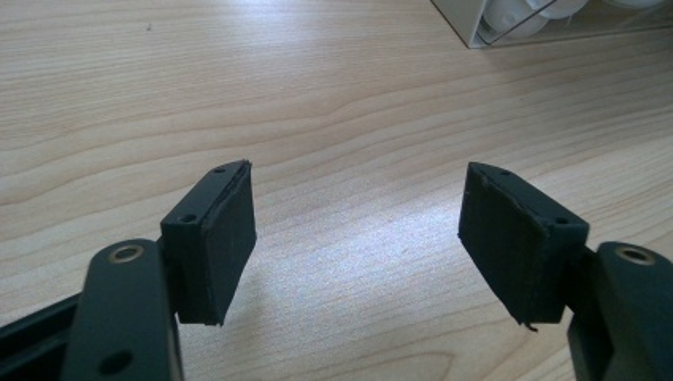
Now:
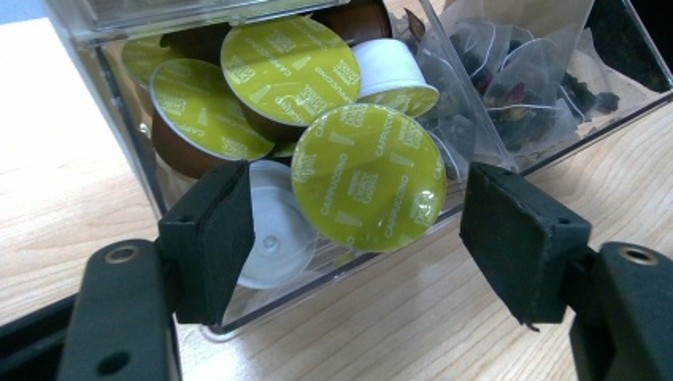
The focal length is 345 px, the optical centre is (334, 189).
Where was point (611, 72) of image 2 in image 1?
out of view
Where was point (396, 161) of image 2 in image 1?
out of view
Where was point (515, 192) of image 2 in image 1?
on the gripper
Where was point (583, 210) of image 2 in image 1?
out of view
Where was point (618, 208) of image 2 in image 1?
out of view
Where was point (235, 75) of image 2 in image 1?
out of view
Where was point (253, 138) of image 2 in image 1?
out of view
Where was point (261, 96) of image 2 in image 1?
out of view
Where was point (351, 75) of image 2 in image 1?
out of view
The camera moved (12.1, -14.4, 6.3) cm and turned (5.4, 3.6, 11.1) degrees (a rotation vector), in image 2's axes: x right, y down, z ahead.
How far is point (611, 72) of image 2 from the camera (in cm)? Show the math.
In image 1: out of view, so can't triangulate
Depth: about 20.7 cm
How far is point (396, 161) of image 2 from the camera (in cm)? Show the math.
In image 1: out of view, so can't triangulate
Depth: about 11.9 cm
